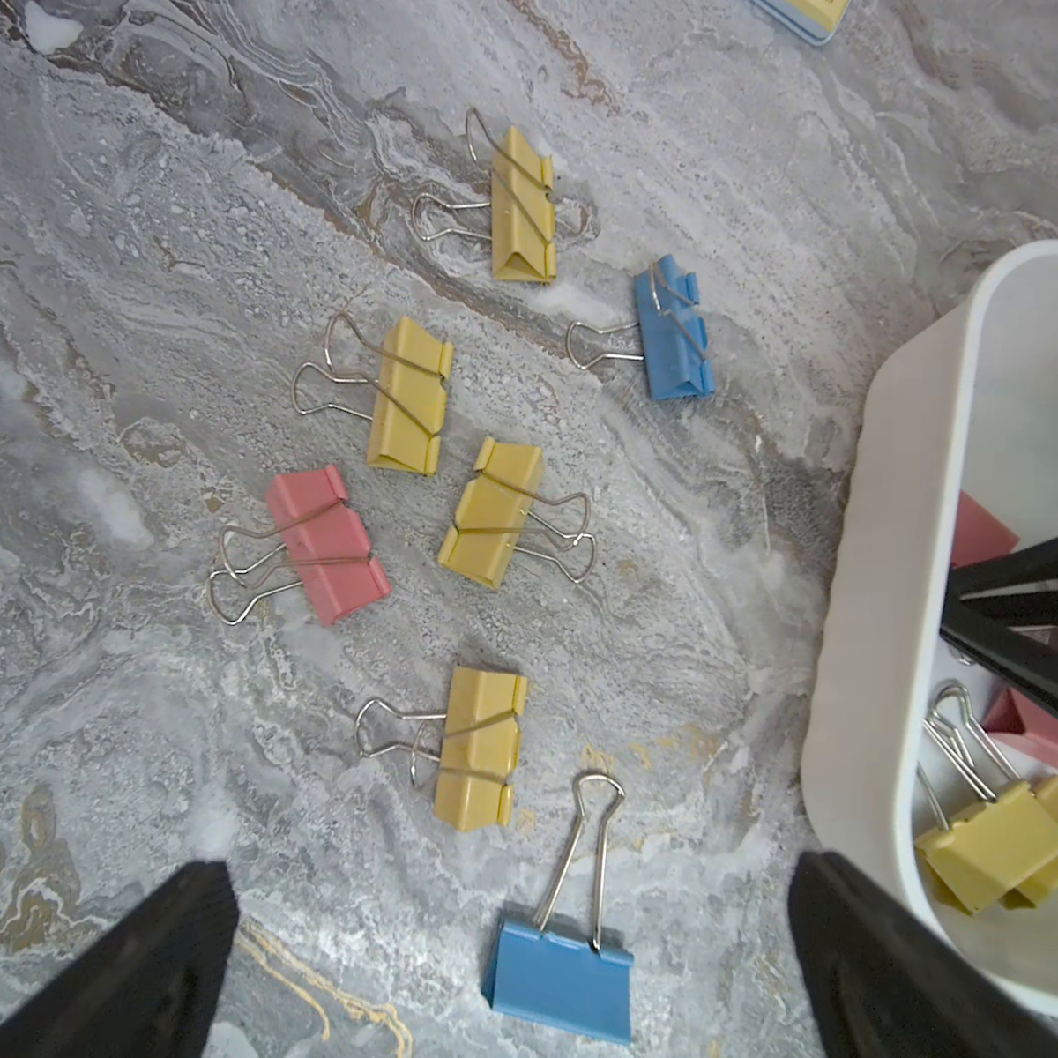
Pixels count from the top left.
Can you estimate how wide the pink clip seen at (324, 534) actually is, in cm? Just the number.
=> 2.8
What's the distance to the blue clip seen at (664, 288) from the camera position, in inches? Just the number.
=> 9.3
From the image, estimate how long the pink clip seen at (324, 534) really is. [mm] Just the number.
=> 50
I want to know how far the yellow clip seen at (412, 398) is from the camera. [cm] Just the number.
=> 21.8
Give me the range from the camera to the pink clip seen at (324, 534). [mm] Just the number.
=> 206
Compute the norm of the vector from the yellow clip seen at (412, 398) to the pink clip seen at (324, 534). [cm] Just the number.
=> 5.6
